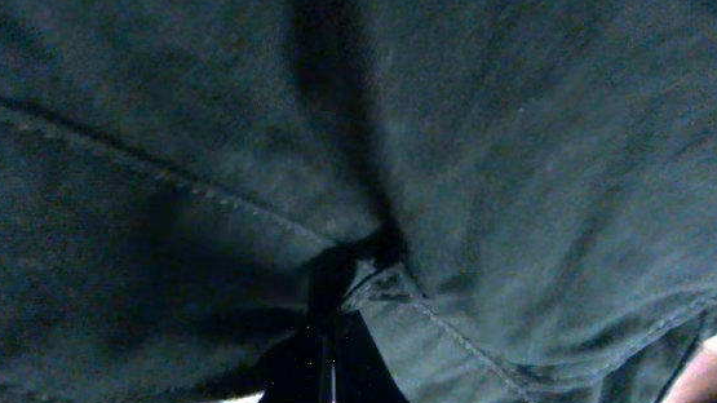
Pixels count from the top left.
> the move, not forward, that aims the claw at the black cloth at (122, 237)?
Roughly 4 centimetres to the left and 3 centimetres up.
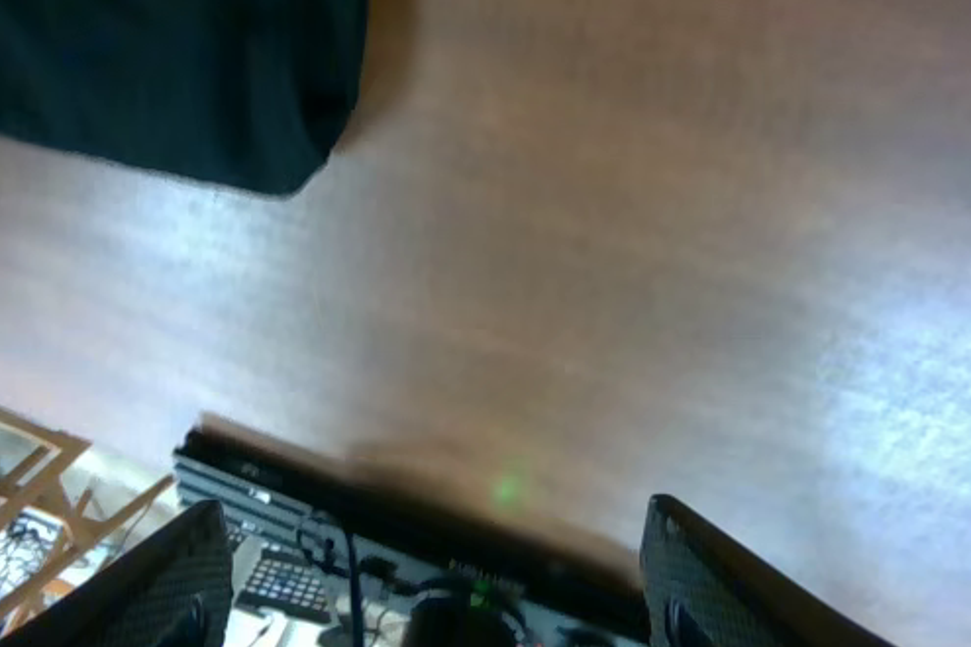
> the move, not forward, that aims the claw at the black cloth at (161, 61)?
Roughly 9 centimetres to the left and 5 centimetres up.
